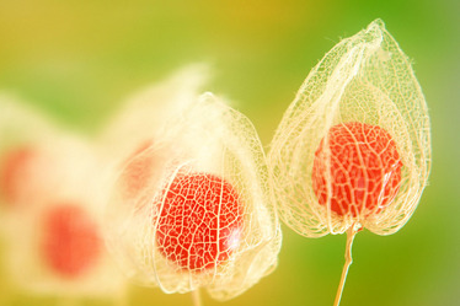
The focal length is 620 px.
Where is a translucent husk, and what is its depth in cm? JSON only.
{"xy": [352, 98], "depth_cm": 11.4}
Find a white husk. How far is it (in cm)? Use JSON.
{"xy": [213, 155], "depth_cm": 12.0}
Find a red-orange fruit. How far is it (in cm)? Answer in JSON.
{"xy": [199, 221], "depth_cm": 11.0}
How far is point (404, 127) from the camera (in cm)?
11.2
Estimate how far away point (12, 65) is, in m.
0.127
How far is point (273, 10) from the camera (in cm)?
13.6
